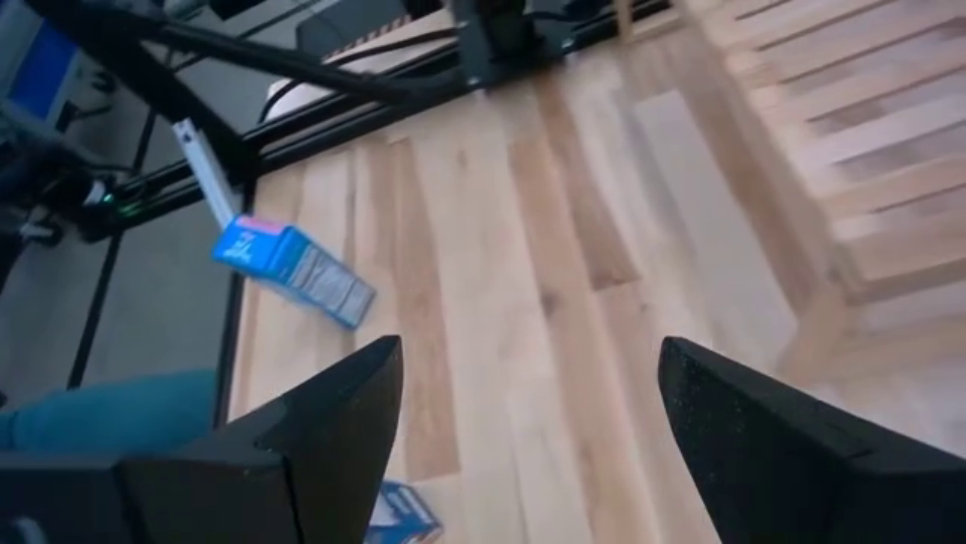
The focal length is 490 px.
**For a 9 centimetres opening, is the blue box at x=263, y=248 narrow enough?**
yes

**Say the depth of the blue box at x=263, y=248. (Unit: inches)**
14.7 inches

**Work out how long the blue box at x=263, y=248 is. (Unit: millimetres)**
140 millimetres

